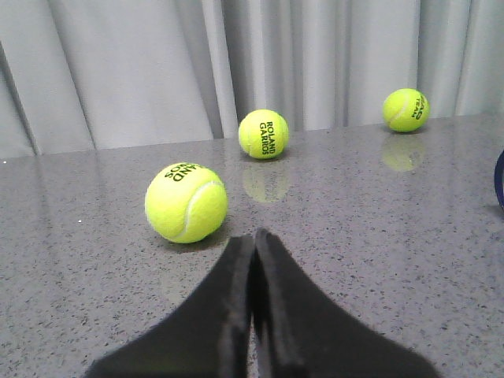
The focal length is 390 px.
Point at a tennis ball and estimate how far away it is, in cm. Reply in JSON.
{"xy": [186, 198], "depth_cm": 30.2}
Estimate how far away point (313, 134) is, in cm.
63.7
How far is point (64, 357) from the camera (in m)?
0.225
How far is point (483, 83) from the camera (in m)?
0.657
